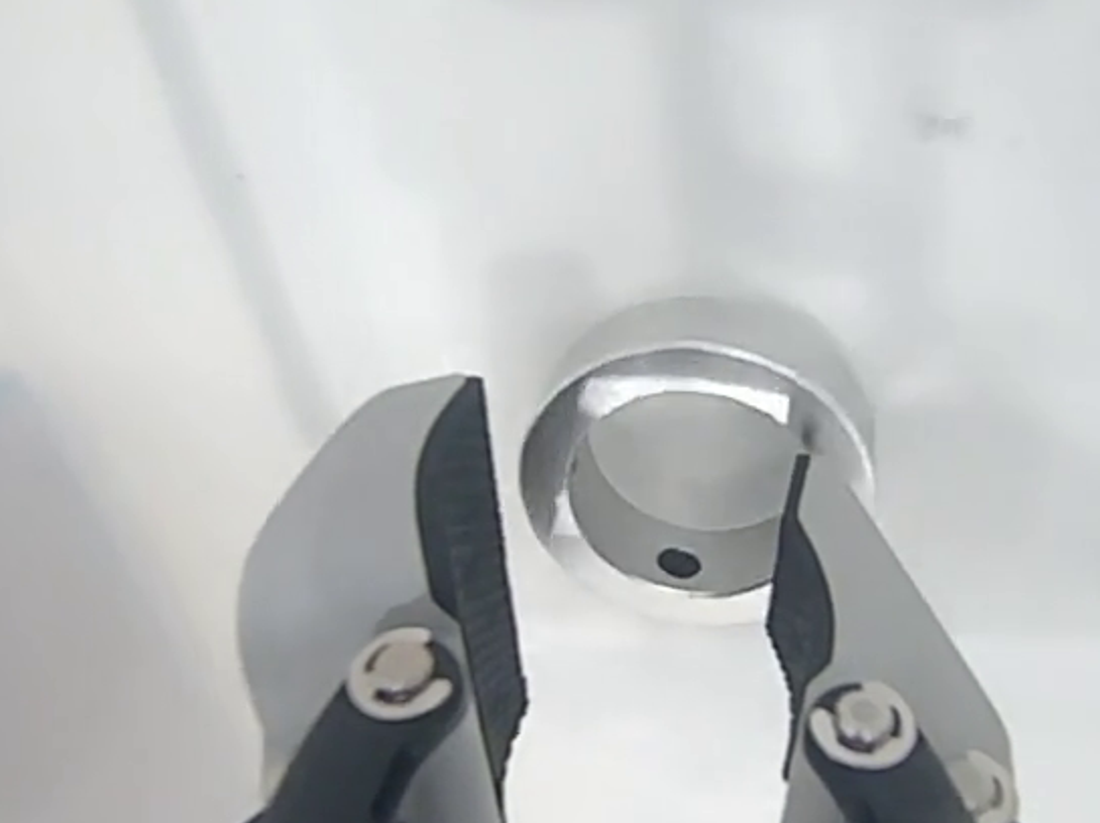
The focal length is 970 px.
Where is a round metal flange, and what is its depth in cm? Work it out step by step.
Location: (679, 418)
Endpoints: (575, 574), (814, 327)
Size in the image = sqrt((814 - 575)^2 + (574 - 327)^2) = 344 px
True size ≈ 5.1 cm
Distance from the camera = focal length * true size / size in the image = 970 * 5.1 / 344 = 14.4 cm
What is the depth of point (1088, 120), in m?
0.111
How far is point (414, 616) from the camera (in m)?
0.097
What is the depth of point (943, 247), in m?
0.123
